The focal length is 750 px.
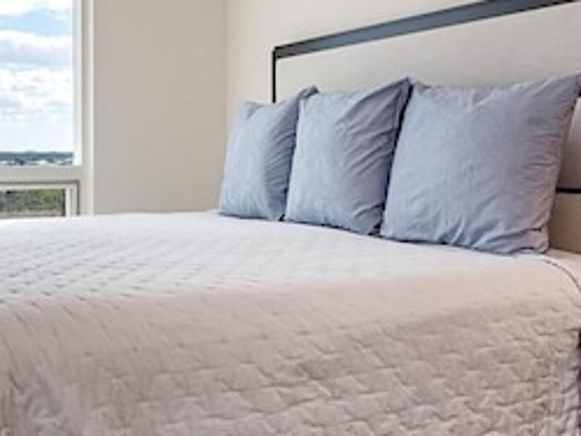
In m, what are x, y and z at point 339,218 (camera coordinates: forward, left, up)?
(2.63, -0.15, 0.01)

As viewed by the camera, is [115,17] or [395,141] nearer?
[395,141]

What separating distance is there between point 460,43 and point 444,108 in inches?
20.3

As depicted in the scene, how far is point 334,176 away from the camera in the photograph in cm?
267

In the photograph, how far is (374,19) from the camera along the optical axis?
329cm

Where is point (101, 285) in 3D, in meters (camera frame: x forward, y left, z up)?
(1.49, 0.38, -0.14)

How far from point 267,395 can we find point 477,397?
532 millimetres

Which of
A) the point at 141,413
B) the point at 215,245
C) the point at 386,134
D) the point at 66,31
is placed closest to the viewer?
the point at 141,413

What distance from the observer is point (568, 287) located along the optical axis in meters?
2.00

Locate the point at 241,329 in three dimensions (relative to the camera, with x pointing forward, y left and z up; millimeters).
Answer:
(1460, 99, -210)

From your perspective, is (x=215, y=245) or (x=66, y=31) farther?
(x=66, y=31)

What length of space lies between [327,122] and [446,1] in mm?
683

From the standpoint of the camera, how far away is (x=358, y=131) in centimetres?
266

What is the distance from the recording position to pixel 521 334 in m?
1.86

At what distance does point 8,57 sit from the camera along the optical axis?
3.66m

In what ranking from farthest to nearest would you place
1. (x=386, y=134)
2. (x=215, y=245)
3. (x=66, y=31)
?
(x=66, y=31), (x=386, y=134), (x=215, y=245)

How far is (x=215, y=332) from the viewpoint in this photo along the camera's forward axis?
1.43 meters

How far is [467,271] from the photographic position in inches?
74.6

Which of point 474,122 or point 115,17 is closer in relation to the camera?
point 474,122

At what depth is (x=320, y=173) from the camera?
272cm

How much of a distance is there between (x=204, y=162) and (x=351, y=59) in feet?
4.15

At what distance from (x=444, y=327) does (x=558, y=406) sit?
0.39m

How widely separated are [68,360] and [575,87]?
5.37ft
